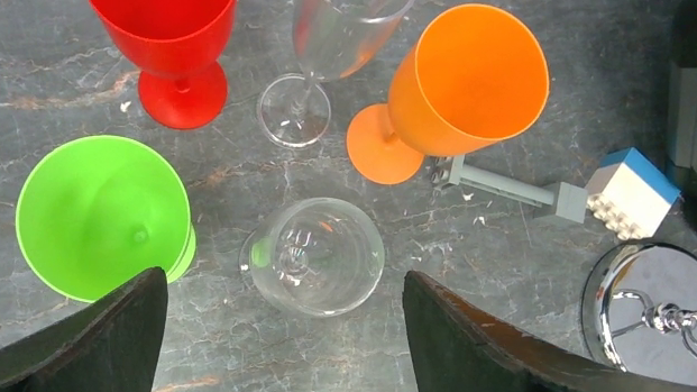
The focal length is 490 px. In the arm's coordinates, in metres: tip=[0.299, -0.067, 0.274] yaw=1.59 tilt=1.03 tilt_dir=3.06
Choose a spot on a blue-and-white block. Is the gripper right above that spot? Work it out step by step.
Blue-and-white block: pixel (636, 189)
Going straight down, the gripper lands at: (242, 290)
Gap right in the image ≈ 0.360 m
Gap up in the image ≈ 0.088 m
Image right, in the arm's axes = (cos(yaw), sin(yaw)) = (cos(1.59), sin(1.59)) = (-0.019, 1.000)
Image up, in the arm's axes = (-sin(yaw), cos(yaw)) = (-1.000, -0.019)
Move = gap right × image right + gap up × image up = 0.360 × (-0.019, 1.000) + 0.088 × (-1.000, -0.019) = (-0.095, 0.358) m
Target = tip + move = (0.299, -0.067) + (-0.095, 0.358) = (0.204, 0.291) m
Distance to move = √((-0.095)² + 0.358²) = 0.370 m
Lined up (within 0.02 m)? 0.370 ≥ 0.02, so no
